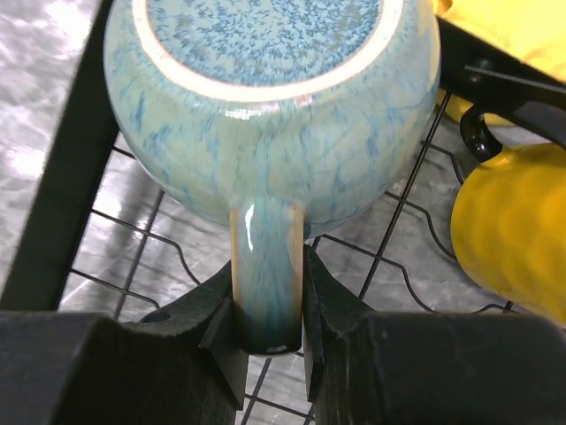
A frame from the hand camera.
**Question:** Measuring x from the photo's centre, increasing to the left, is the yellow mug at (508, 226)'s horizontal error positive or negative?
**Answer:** negative

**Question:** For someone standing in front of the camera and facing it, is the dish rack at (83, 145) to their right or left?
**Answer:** right

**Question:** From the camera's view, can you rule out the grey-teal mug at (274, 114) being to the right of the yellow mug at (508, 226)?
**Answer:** yes

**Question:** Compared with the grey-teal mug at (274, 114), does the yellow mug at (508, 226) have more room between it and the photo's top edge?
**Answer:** yes

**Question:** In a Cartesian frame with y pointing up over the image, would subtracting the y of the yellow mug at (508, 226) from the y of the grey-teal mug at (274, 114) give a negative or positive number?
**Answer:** positive

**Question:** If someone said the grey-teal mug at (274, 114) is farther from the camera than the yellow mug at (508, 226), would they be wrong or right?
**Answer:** wrong

